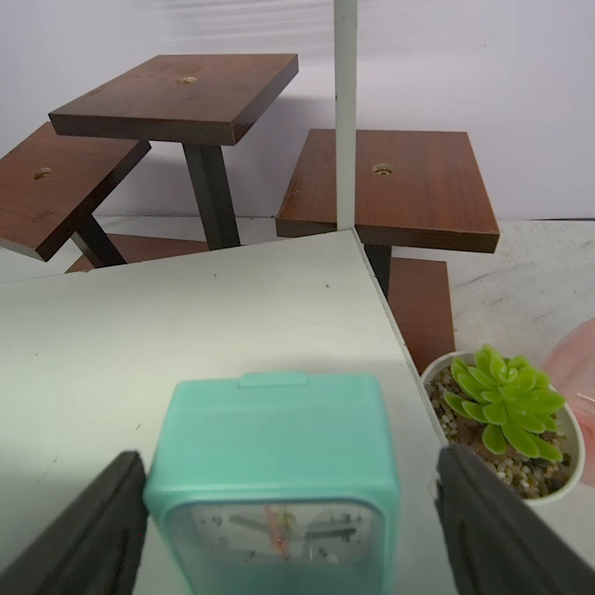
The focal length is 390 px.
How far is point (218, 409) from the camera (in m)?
0.10
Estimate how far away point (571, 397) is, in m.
0.26
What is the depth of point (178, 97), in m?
0.29
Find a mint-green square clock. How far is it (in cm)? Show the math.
Pixel: (270, 496)
Edge pixels: (146, 486), (398, 486)
Span in pixels = 398 - 146 = 252 px
Actual span ≈ 5.7 cm
Distance from the camera = focal length · actual span / span in pixels = 390 · 5.7 / 252 = 8.8 cm
